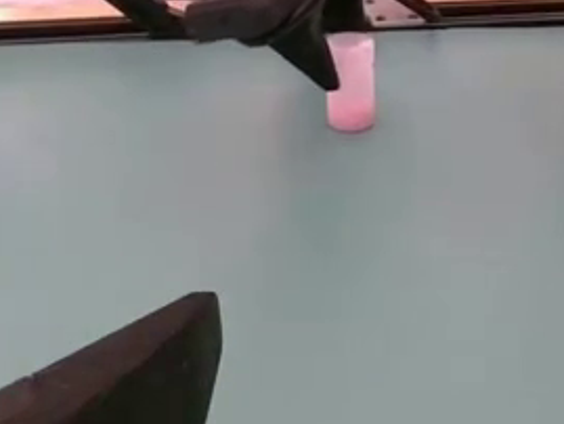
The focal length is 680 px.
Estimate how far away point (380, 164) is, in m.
0.433
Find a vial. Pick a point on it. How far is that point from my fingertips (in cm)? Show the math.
Where the fingertips would meet: pixel (452, 317), depth ~ 10.9 cm
Vial: pixel (346, 87), depth ~ 45.1 cm
Ahead = object depth - fingertip depth = 45.1 - 10.9 = 34.2 cm
Right of the fingertips ~ -3.7 cm
Down from the fingertips ~ -9.4 cm
Distance = sqrt(ahead**2 + right**2 + down**2) = sqrt(34.2**2 + (-3.7)**2 + (-9.4)**2) = 35.7 cm
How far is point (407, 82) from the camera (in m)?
0.540
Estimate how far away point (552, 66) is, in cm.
57.6
